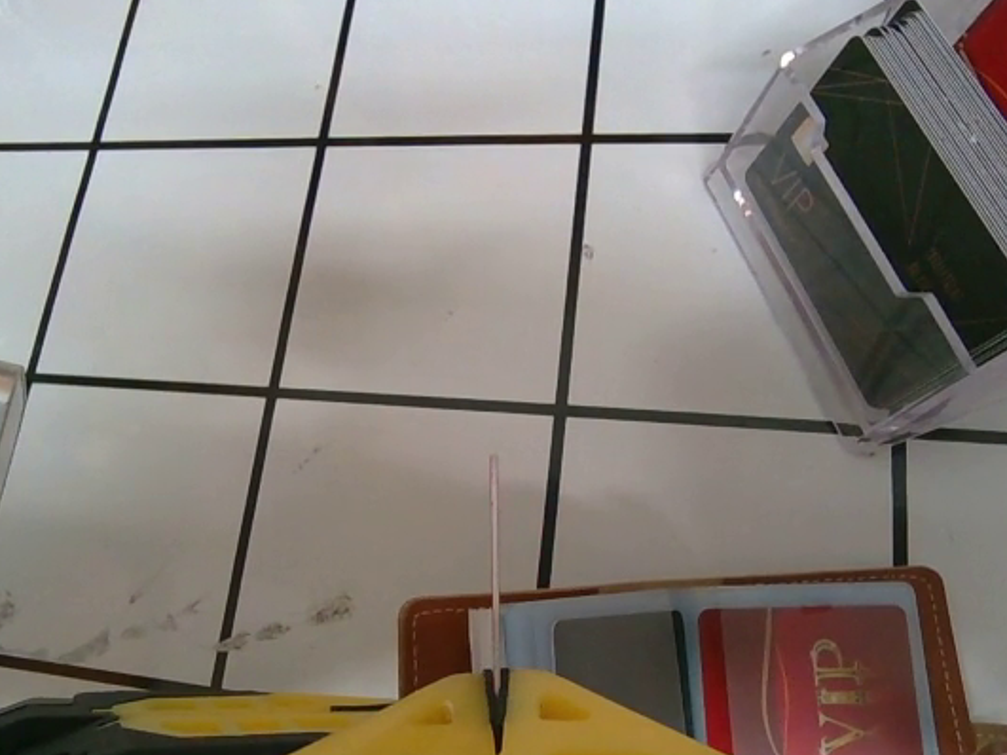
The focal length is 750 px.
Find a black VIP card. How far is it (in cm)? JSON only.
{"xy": [897, 357], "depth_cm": 19.9}
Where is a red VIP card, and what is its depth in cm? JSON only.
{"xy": [810, 699], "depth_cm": 18.9}
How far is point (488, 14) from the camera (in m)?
0.285
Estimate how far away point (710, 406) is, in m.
0.231
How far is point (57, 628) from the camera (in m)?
0.251
